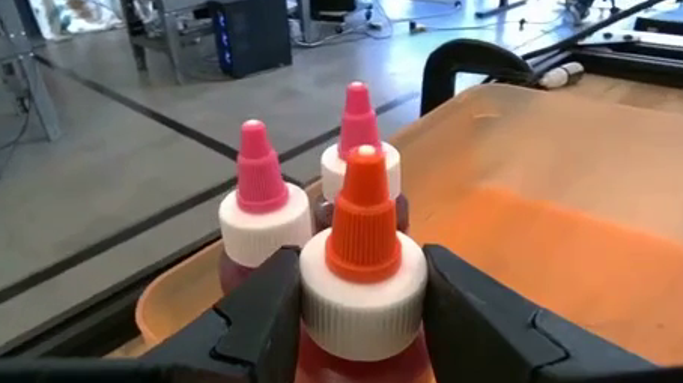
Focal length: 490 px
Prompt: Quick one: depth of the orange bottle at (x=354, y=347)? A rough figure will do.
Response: The z-distance from the camera to the orange bottle at (x=354, y=347) is 0.1 m.

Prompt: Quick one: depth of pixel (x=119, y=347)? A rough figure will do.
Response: The z-distance from the camera to pixel (x=119, y=347) is 0.2 m.

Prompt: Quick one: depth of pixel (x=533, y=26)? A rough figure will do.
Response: The z-distance from the camera to pixel (x=533, y=26) is 3.5 m.

